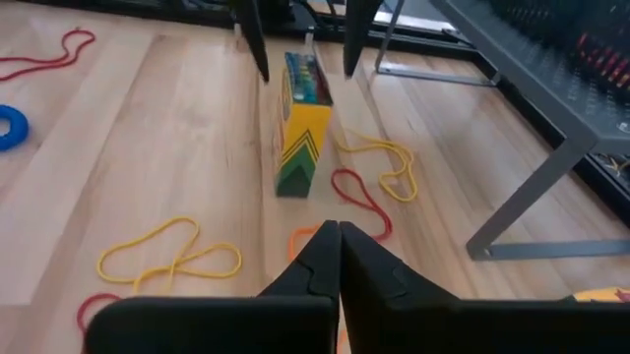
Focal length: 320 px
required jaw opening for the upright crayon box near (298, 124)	29 mm
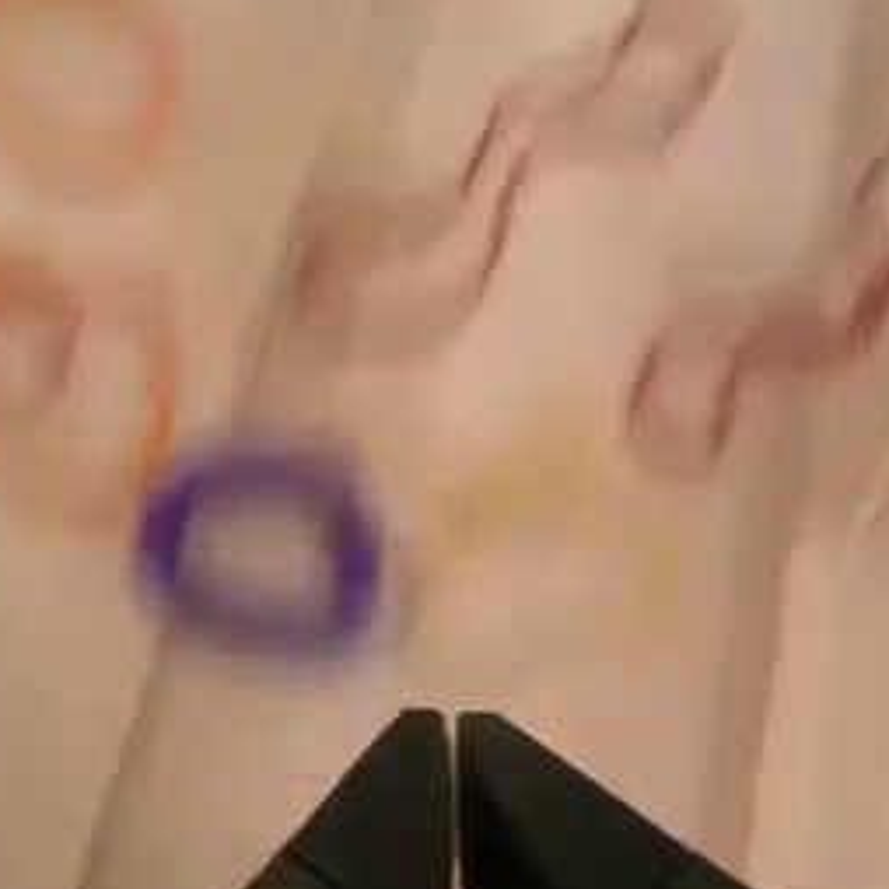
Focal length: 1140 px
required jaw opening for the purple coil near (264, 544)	53 mm
